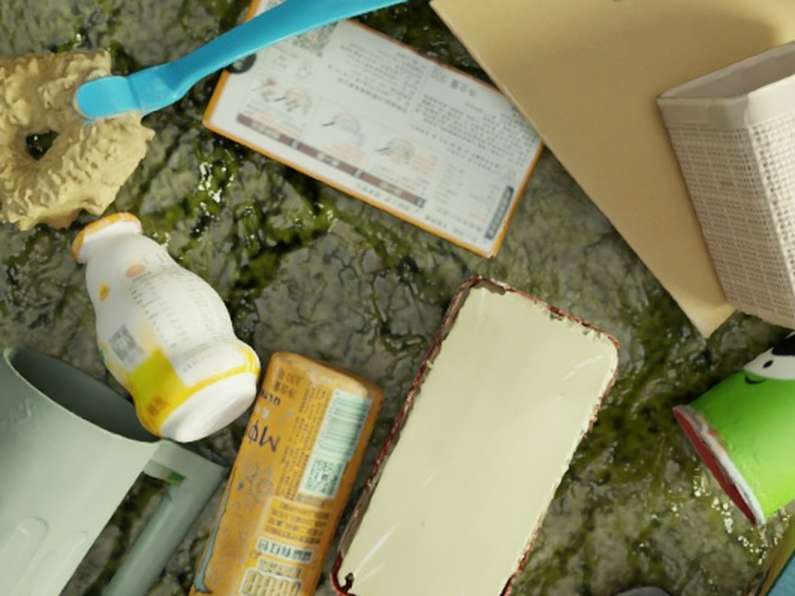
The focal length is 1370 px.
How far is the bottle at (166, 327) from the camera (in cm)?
64.9
